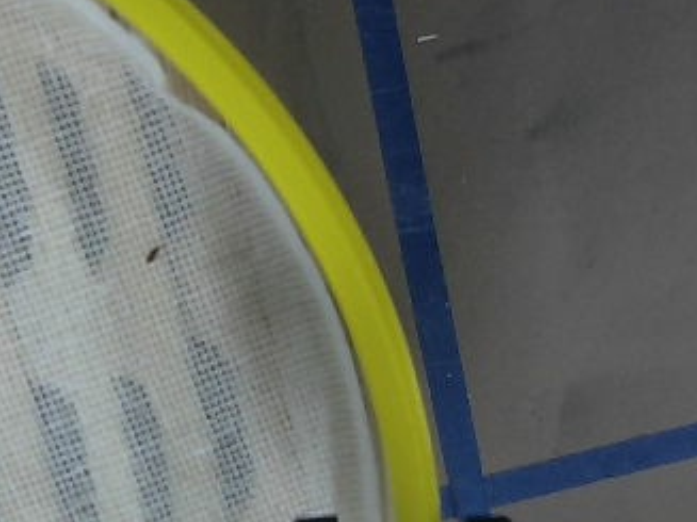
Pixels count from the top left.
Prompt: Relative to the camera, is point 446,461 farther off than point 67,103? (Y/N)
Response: Y

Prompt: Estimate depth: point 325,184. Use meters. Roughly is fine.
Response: Around 0.13 m

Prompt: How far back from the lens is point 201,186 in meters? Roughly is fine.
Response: Around 0.16 m

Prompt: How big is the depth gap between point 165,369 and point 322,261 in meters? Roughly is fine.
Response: Around 0.04 m

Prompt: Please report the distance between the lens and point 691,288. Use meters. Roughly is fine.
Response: Around 0.27 m

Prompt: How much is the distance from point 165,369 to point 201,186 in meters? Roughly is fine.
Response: Around 0.03 m

